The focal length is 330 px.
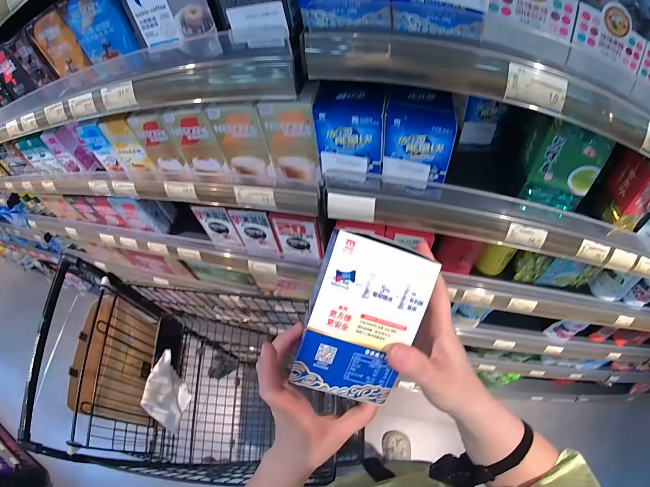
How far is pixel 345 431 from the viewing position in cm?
25.1

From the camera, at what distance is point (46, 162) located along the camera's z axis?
545 millimetres

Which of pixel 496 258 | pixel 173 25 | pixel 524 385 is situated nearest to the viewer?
pixel 173 25

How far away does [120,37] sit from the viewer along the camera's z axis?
277 millimetres

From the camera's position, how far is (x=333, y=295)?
0.741ft

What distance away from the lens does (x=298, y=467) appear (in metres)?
0.24

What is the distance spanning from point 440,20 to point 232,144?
12.40 inches

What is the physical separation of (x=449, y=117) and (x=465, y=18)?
0.13 metres

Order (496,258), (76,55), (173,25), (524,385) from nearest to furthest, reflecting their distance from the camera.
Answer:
(173,25) → (76,55) → (496,258) → (524,385)

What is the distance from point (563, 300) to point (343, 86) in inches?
25.82

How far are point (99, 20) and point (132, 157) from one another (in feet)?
0.90

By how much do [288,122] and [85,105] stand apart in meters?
0.32

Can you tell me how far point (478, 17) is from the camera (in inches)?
8.26

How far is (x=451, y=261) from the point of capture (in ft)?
1.89

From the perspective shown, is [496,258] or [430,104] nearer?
[430,104]

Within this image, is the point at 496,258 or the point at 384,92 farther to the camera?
the point at 496,258

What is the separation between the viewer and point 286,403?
0.23 m

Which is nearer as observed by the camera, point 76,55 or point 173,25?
point 173,25

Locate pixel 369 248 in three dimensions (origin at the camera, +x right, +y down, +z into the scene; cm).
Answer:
(3.1, 0.4, 22.4)

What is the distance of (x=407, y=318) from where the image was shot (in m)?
0.23

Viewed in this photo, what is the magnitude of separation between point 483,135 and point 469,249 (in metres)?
0.18

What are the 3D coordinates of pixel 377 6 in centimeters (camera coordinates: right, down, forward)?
(5.3, -20.8, 22.7)

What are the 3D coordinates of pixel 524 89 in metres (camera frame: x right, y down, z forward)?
(0.190, -0.143, 0.236)
